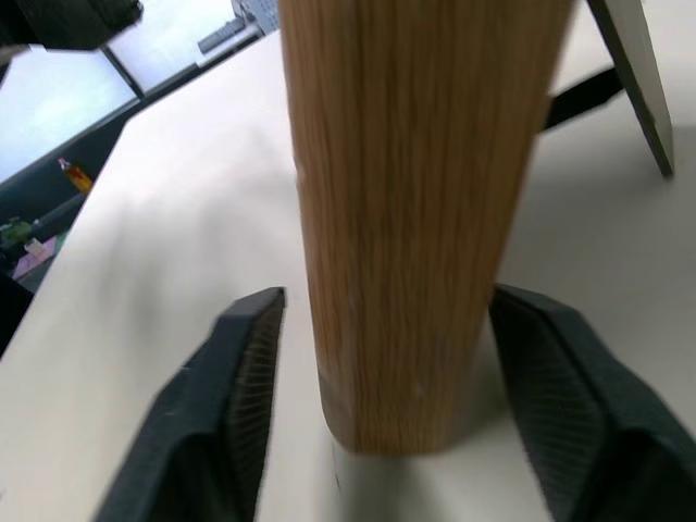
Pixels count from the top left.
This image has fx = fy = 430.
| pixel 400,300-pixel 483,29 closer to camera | pixel 483,29 |
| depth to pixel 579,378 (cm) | 6.3 |
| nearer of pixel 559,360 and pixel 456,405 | pixel 559,360 |
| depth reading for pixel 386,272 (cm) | 7.1 |
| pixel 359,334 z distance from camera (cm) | 8.0 |
